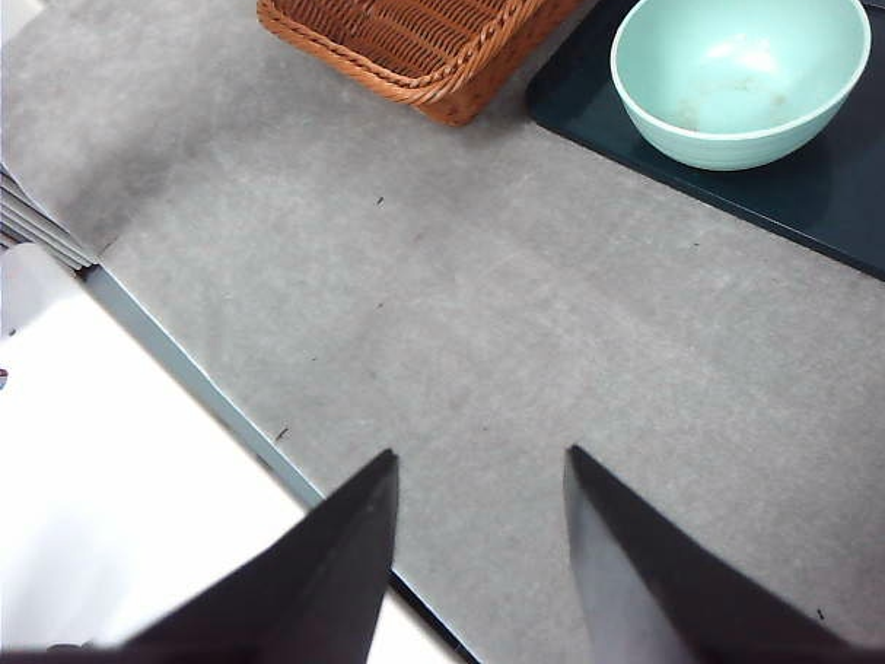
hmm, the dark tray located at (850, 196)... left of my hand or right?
right
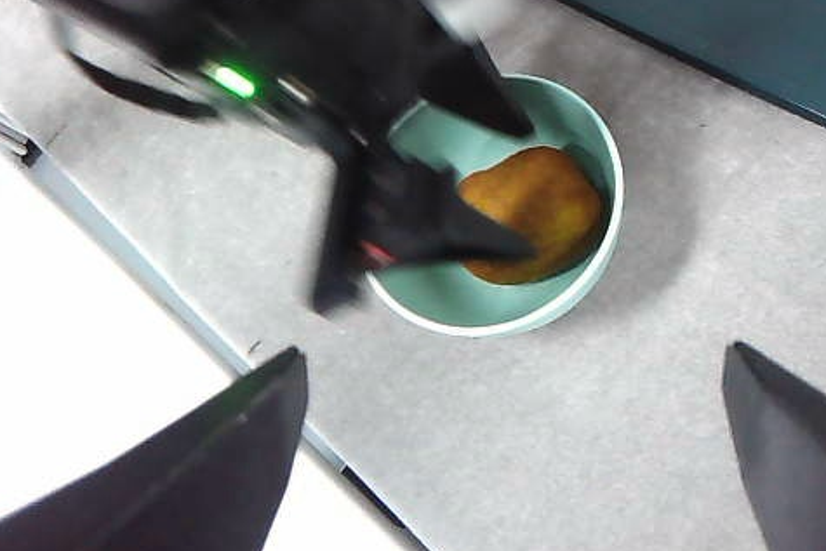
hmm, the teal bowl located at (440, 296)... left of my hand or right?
left
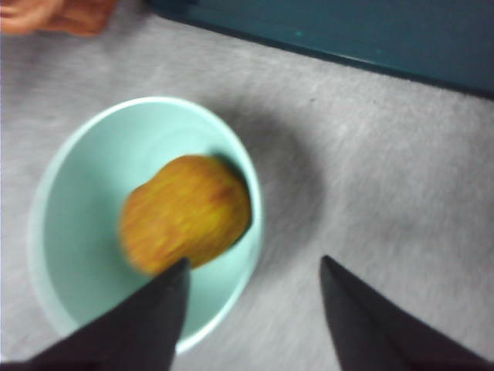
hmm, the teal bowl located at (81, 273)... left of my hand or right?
left
